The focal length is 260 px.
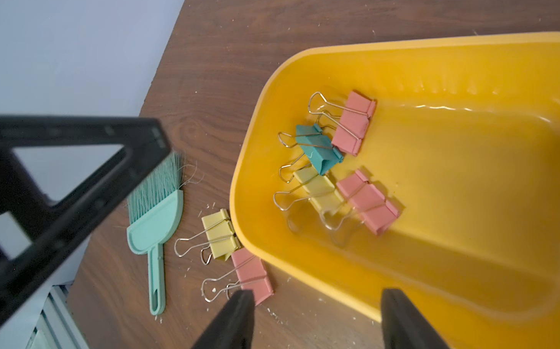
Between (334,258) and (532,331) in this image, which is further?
(334,258)

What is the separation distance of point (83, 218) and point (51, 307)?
57.3cm

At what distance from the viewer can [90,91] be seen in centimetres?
49.6

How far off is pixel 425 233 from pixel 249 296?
0.154 metres

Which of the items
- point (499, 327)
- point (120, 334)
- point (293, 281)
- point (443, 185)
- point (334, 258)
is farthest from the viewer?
point (120, 334)

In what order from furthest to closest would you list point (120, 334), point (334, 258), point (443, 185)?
point (120, 334) → point (334, 258) → point (443, 185)

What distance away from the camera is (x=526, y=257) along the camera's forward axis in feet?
0.512

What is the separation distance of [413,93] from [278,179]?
0.488 ft

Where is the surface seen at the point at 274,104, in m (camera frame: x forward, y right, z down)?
(0.253, -0.004, -0.065)

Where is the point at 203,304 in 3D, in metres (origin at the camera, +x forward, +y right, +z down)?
(0.313, -0.085, 0.137)

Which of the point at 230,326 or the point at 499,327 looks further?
the point at 499,327

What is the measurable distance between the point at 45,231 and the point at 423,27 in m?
0.307

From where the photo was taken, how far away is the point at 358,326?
0.686 feet

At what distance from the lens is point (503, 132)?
17.7 centimetres

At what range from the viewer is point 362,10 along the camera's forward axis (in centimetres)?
28.4

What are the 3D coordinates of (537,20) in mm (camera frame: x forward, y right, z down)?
(182, 208, -117)

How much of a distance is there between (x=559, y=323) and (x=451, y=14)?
0.783ft

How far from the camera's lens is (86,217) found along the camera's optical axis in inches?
4.55

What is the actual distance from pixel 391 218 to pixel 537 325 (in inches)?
3.89

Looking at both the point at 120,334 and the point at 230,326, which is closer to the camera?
the point at 230,326

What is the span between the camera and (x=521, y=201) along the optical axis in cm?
16.3

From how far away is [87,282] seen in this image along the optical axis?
47.9 cm

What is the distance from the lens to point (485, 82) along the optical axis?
16.4cm
